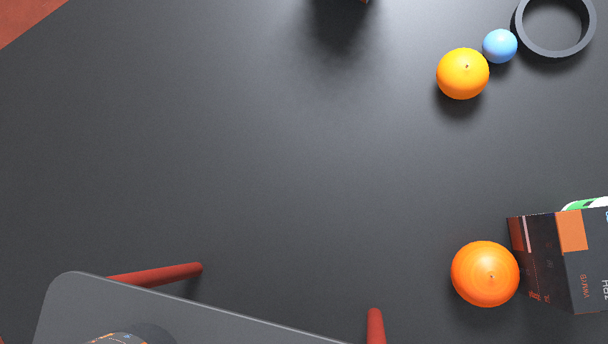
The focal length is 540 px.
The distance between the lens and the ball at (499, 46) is 0.63 metres.
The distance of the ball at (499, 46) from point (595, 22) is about 0.12 metres.
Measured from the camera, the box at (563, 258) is 0.47 metres away.
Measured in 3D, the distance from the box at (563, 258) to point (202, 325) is 0.31 metres.
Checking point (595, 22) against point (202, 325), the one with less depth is point (202, 325).
